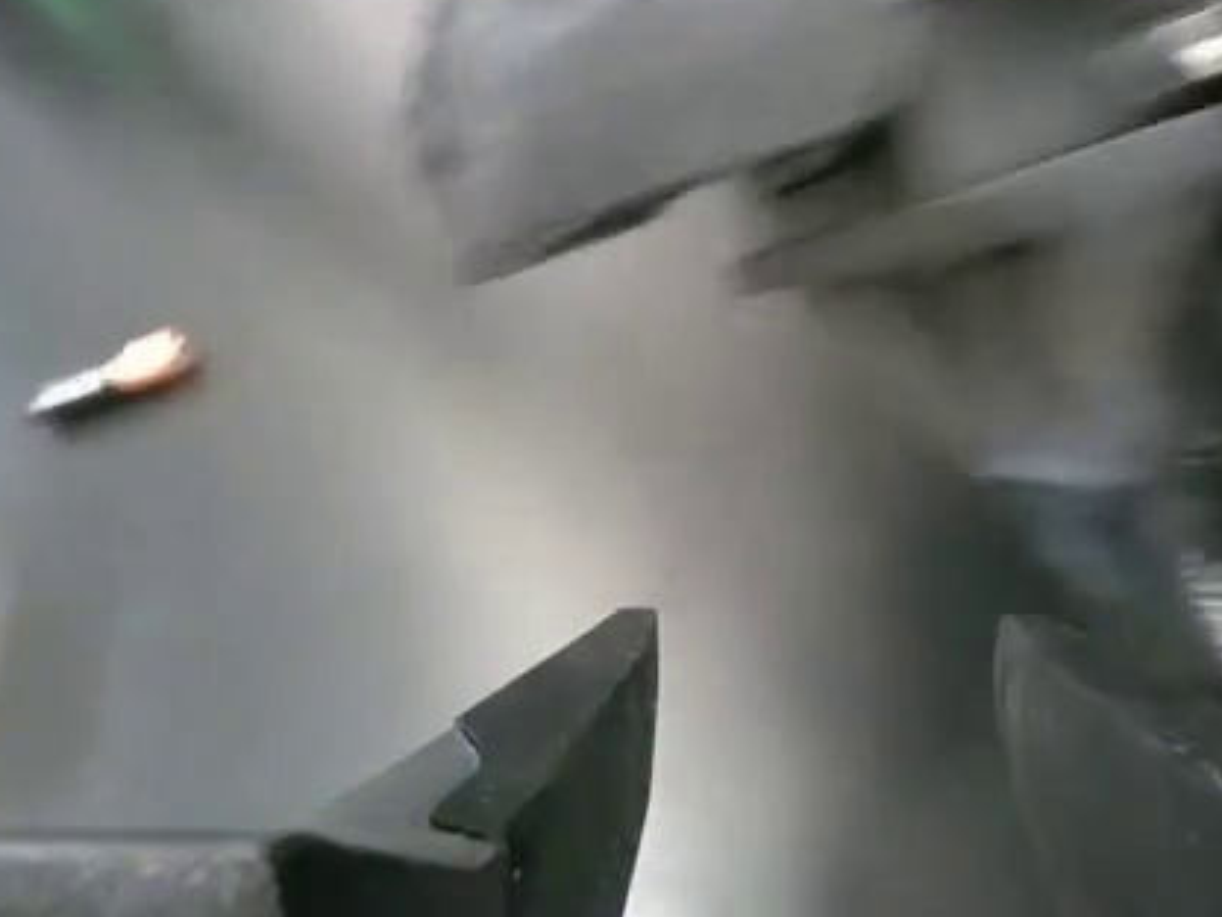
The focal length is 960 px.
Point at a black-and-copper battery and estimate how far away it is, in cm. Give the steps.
Location: (157, 357)
Edge pixels: (42, 418), (189, 345)
Apparent size = √((189 - 42)² + (418 - 345)²) = 164 px
Actual size ≈ 4.2 cm
Depth = focal length · actual size / apparent size = 960 · 4.2 / 164 = 24.6 cm
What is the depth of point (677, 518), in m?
0.208
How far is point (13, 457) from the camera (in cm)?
24.2
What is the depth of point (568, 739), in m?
0.072
